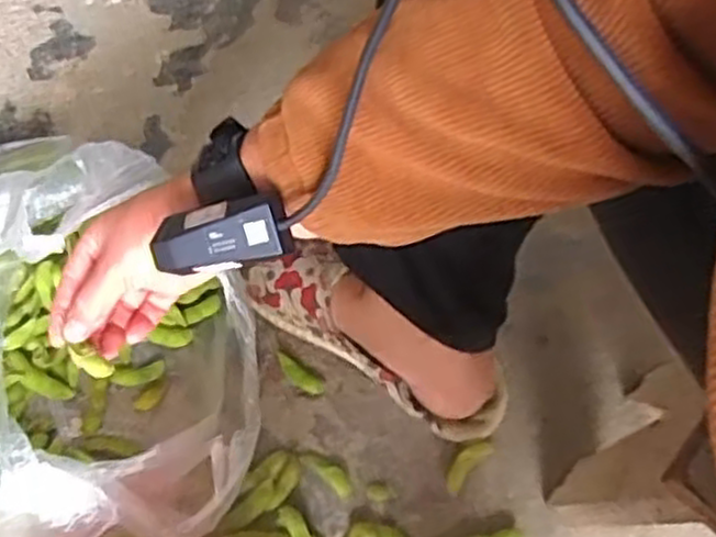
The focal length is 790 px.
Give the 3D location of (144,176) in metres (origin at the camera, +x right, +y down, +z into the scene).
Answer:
(-0.129, -0.055, 0.462)

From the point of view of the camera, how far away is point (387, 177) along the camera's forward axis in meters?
0.375

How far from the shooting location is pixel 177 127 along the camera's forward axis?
0.692 m

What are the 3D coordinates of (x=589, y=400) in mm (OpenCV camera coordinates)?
(175, 99, 684)

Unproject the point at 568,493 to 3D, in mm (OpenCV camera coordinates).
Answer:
(142, 154, 621)

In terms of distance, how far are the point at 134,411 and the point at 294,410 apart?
123 millimetres

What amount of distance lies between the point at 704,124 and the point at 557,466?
1.341ft

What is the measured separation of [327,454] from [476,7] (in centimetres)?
38.9

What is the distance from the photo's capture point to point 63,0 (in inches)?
28.54

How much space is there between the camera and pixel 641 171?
13.17 inches

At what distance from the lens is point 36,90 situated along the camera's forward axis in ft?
2.230

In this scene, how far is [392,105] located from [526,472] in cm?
38.4

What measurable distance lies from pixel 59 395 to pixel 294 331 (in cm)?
18.6

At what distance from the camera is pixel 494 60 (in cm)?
33.2

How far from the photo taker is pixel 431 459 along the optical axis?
641mm

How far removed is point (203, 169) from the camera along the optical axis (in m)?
0.432

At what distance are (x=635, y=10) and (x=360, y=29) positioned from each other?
0.447 feet

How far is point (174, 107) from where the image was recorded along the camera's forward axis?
0.699 metres
